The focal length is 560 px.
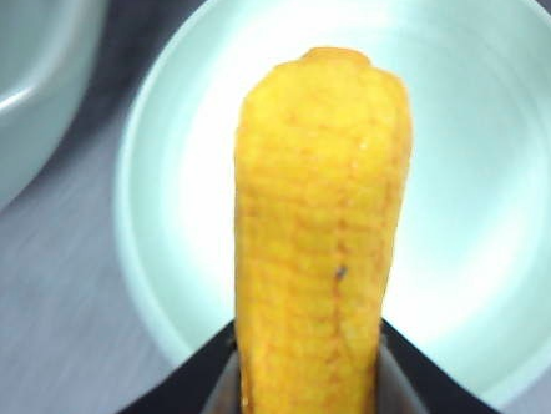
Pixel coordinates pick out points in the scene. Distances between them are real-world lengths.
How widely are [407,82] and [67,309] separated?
18.8 cm

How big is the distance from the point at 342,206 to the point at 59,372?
0.229 meters

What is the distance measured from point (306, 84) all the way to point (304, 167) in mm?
16

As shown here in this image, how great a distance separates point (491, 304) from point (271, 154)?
191 millimetres

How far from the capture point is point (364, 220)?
0.326 feet

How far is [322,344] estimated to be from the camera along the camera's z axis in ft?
0.337

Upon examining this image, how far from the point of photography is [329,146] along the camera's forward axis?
9.6cm

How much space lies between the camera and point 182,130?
0.244 m

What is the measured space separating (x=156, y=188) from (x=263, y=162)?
152mm

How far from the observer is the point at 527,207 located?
243 mm

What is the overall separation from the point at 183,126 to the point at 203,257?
5.9cm

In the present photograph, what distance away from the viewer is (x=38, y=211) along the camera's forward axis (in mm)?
267

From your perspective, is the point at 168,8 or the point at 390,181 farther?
the point at 168,8

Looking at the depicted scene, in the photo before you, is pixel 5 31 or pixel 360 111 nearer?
pixel 360 111

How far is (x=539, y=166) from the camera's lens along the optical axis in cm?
23.8

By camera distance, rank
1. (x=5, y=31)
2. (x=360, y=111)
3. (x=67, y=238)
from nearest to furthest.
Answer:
(x=360, y=111) < (x=5, y=31) < (x=67, y=238)

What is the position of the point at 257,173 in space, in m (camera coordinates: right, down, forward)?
(-0.003, -0.006, 0.101)

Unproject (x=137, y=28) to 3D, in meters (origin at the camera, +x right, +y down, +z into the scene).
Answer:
(-0.059, -0.077, 0.250)

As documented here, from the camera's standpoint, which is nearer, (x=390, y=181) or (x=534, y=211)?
(x=390, y=181)

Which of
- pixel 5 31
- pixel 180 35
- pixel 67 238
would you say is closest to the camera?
pixel 180 35

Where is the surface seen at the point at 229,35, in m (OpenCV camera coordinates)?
(-0.018, -0.069, 0.231)

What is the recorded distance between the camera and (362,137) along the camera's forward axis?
97 mm

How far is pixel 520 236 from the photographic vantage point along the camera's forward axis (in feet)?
0.806
